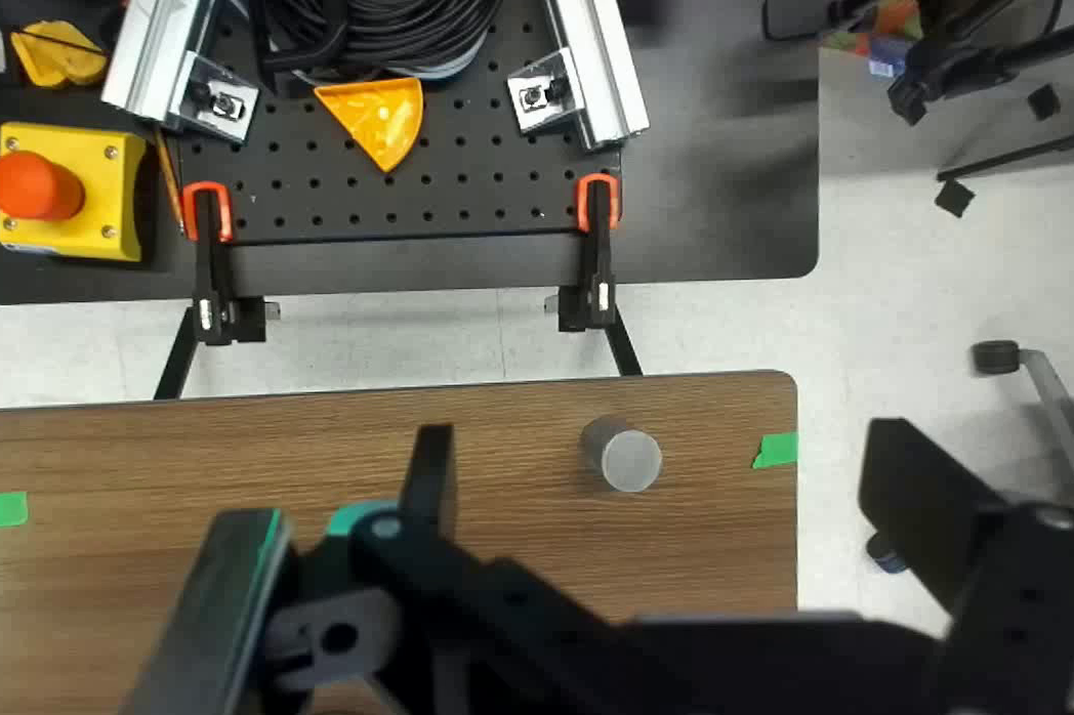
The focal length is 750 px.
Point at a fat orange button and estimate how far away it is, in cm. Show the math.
Position in the image: (34, 186)
Edges: (30, 220), (41, 155)
Size in the image = √((41 - 30)² + (220 - 155)²) = 66 px
Real size ≈ 3.6 cm
Depth = focal length × real size / size in the image = 750 × 3.6 / 66 = 40.9 cm
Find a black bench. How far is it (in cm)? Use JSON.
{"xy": [723, 206], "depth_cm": 56.6}
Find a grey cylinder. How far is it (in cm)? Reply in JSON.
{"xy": [625, 456], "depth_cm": 51.7}
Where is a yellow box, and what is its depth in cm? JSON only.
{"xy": [105, 193], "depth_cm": 46.2}
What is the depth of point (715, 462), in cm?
58.7
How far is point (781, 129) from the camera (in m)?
0.565
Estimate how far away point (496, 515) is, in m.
0.572
